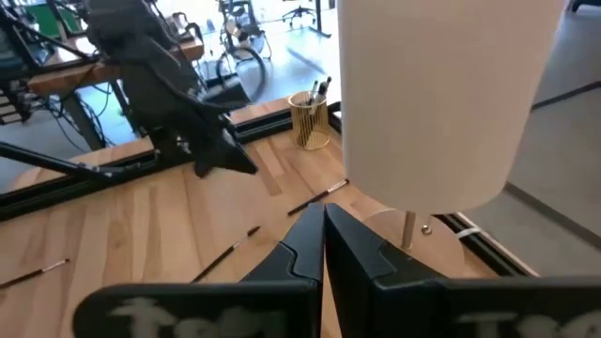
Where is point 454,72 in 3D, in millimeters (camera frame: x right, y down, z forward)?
(100, -60, 194)

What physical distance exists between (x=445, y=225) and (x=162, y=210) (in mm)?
472

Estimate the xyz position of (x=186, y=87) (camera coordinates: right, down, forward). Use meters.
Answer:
(-0.119, -0.083, 0.323)

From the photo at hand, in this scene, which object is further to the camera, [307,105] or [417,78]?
[307,105]

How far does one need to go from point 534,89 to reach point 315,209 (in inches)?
8.45

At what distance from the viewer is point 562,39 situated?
325.0 centimetres

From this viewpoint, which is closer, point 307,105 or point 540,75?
point 540,75

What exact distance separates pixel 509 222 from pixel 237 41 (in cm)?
350.3

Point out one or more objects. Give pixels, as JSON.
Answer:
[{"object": "gold wire cup", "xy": [310, 119]}]

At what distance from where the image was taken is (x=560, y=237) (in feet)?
4.428

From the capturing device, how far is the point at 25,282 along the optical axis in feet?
1.514

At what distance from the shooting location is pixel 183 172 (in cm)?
65.0

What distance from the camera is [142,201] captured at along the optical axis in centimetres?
58.7

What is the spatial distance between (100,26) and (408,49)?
32.8 cm

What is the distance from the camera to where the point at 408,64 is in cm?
20.0

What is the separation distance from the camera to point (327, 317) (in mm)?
368

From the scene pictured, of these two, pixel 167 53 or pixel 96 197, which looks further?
pixel 96 197

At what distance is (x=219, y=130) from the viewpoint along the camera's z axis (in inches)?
15.36
